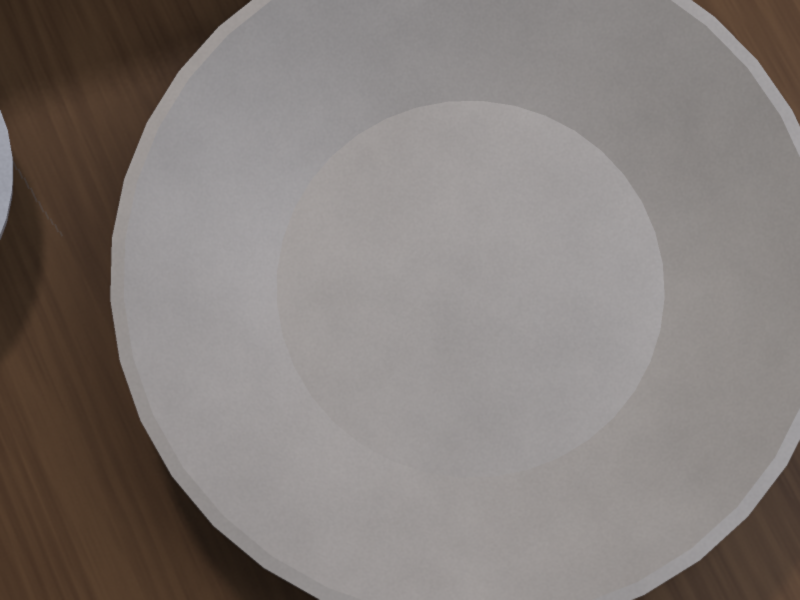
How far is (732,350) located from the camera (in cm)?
36.2

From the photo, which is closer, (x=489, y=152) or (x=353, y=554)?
(x=353, y=554)

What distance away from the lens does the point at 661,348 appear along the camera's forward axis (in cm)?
37.0

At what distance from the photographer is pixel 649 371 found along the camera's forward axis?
1.211 feet

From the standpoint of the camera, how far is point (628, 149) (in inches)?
14.95

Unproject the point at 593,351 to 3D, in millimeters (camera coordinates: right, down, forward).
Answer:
(45, 12, 371)

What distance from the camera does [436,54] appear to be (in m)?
0.382

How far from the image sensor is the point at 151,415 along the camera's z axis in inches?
13.69

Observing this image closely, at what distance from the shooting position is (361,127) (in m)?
0.383

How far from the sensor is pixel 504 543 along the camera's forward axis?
0.352 meters

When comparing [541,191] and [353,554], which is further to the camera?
[541,191]

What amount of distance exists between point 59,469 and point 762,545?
0.164m

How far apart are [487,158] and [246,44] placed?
6.4cm

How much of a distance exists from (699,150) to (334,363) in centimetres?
9.9

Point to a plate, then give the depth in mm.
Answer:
(466, 292), 374 mm

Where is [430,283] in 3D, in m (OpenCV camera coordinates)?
(0.007, -0.004, 0.375)

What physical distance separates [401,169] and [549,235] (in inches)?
1.53
